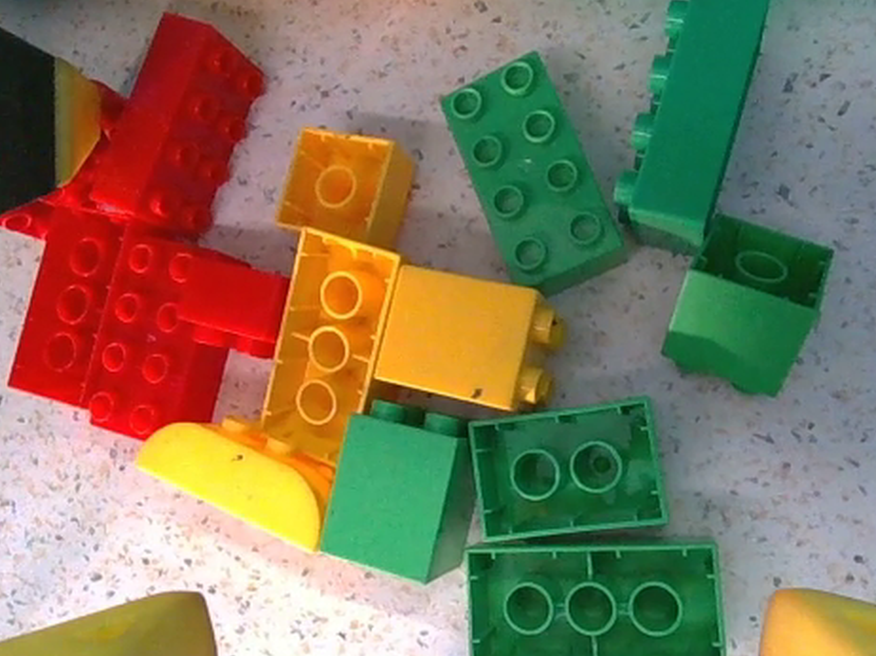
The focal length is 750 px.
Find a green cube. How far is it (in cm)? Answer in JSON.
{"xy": [397, 493], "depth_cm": 19.3}
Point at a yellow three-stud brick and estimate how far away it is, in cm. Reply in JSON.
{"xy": [330, 347], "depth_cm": 21.4}
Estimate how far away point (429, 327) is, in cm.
19.6
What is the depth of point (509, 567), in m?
0.20
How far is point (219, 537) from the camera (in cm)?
24.0
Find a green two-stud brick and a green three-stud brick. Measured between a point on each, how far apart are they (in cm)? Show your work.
Green two-stud brick: pixel (567, 467), depth ~ 19.7 cm
Green three-stud brick: pixel (596, 607), depth ~ 19.0 cm
Offset in the image plane ~ 3.6 cm
Depth offset = 19.7 - 19.0 = 0.7 cm
Total distance = sqrt(offset in the image plane**2 + depth offset**2) = sqrt(3.6**2 + 0.7**2) = 3.7 cm
